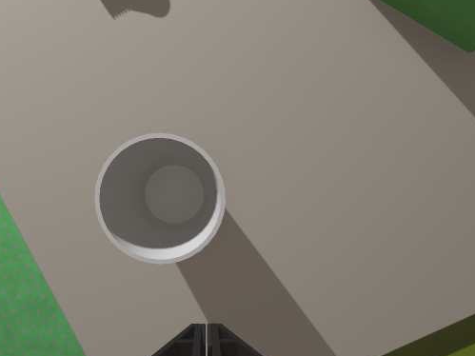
### Should the gripper go up or down in the onboard camera view so it's aimed squarely at the cup?
[a] up [b] down
[a]

### How far off is the surface at (321, 29) from the fingertips in each gripper direction?
[a] 10.0 centimeters left, 17.9 centimeters up, 20.8 centimeters forward [b] 10.0 centimeters right, 17.9 centimeters down, 20.8 centimeters forward [c] 10.0 centimeters right, 17.9 centimeters up, 20.8 centimeters forward [d] 10.0 centimeters left, 17.9 centimeters down, 20.8 centimeters forward
[c]

### whats the distance gripper tips -> the surface at (464, 142)
[a] 21.5 centimeters [b] 31.7 centimeters
[b]

### Give the depth of the cup relative to the camera.
[a] 48.9 centimeters [b] 33.4 centimeters
[b]

### how much do we shift the wrist sideways to center the fingers on the cup
[a] 4.1 centimeters left [b] 4.1 centimeters right
[a]

### Find the depth of the surface at (136, 0).
[a] 32.1 centimeters [b] 21.3 centimeters [c] 72.7 centimeters [d] 48.3 centimeters
[a]

### Left/right offset of the surface at (136, 0) with respect to the end effector?
[a] 6.0 centimeters left [b] 6.0 centimeters right
[a]

